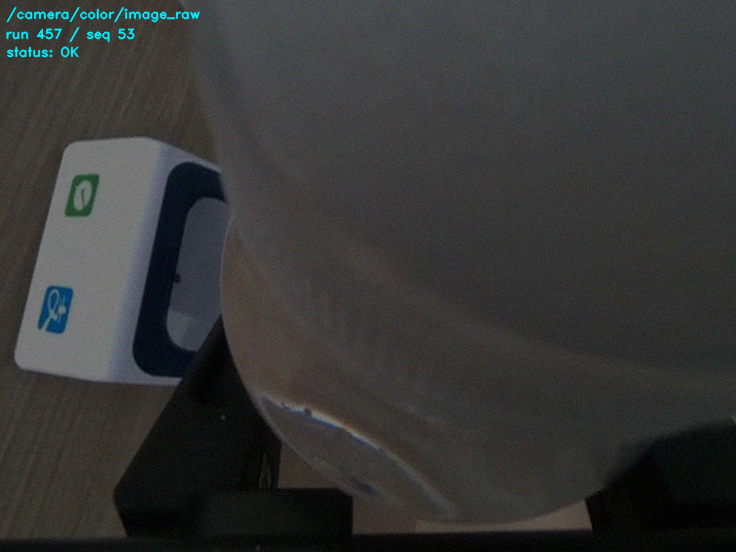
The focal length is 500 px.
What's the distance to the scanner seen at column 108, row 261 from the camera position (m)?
0.172 metres
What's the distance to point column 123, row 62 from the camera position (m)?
0.221 metres
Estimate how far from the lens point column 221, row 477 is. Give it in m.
0.072 metres
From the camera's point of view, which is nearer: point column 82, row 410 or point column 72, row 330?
Point column 72, row 330
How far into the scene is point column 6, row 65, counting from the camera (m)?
0.185 metres
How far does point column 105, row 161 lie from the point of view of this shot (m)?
0.184 metres
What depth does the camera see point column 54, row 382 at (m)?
0.203 metres
